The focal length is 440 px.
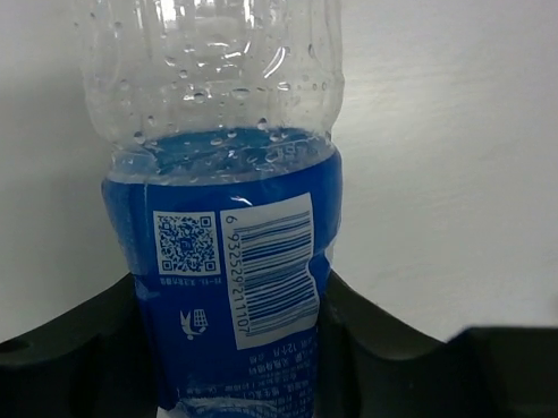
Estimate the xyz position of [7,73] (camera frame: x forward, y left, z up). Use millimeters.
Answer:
(135, 86, 43)

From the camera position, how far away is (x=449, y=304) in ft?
0.57

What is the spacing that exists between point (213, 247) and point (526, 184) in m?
0.13

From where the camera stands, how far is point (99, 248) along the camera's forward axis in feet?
0.49

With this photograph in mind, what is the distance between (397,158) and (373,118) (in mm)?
17

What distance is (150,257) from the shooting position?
0.295 feet

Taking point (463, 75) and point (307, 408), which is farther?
point (463, 75)

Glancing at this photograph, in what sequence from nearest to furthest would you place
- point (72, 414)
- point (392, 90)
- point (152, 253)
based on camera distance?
point (72, 414) → point (152, 253) → point (392, 90)

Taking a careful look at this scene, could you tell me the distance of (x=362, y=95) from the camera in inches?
6.05

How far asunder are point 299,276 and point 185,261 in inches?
0.99

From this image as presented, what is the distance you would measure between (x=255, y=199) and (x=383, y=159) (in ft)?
0.28

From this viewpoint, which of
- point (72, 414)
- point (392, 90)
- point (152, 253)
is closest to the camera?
point (72, 414)

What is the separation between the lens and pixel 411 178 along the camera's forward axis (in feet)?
0.53

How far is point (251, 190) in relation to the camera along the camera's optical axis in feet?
0.29

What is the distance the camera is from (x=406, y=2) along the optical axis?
15.0cm

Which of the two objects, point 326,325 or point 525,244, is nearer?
point 326,325

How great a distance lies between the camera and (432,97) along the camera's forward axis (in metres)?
0.16

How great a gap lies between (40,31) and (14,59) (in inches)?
0.48

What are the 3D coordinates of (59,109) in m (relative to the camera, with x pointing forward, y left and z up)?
(0.139, 0.071, 0.032)

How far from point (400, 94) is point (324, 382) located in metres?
0.10

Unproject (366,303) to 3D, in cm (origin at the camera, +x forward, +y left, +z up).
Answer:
(10.0, -2.0, -2.1)

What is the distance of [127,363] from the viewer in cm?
9.4

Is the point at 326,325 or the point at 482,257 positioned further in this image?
the point at 482,257
